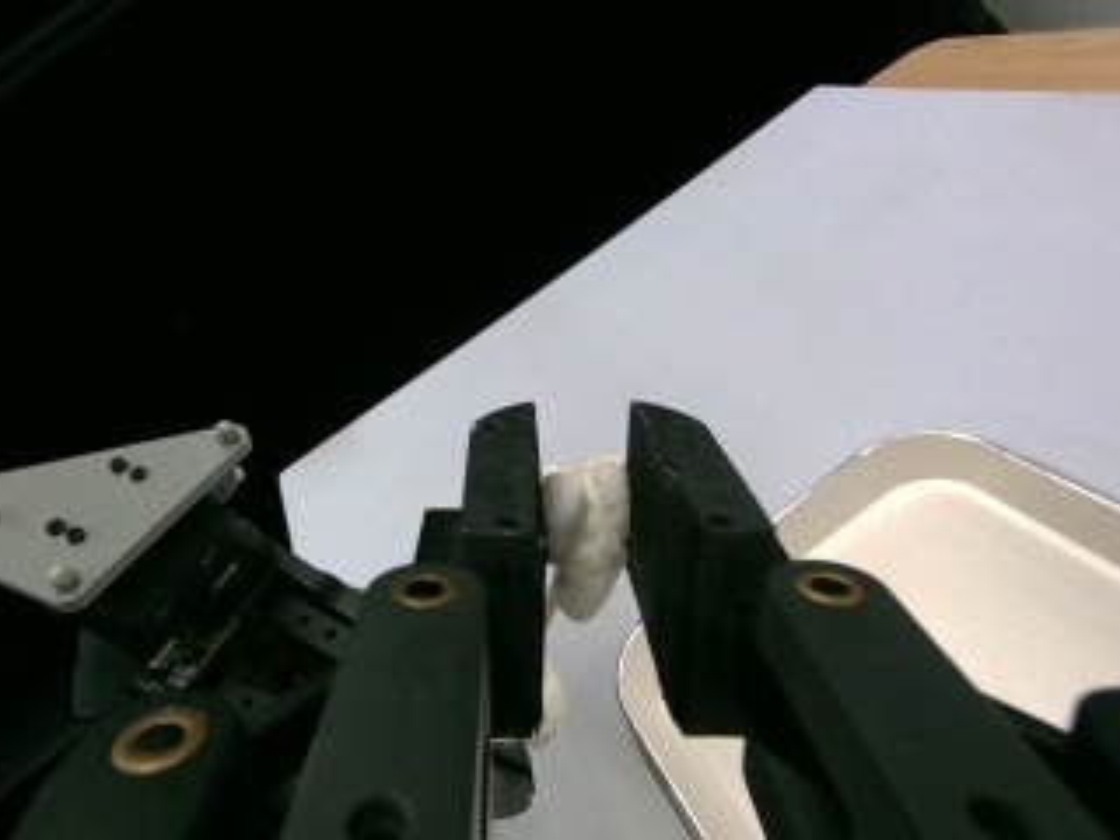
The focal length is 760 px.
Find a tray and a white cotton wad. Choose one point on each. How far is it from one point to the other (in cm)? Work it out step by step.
Tray: at (1065, 596), depth ≈ 21.7 cm
White cotton wad: at (586, 498), depth ≈ 10.1 cm
Gap in the image plane ≈ 15.4 cm
Depth gap = 21.7 - 10.1 = 11.6 cm
Distance = sqrt(gap in the image plane^2 + depth gap^2) = sqrt(15.4^2 + 11.6^2) = 19.3 cm
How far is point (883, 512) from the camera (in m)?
0.270
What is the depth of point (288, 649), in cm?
22.7
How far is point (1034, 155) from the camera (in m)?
0.377
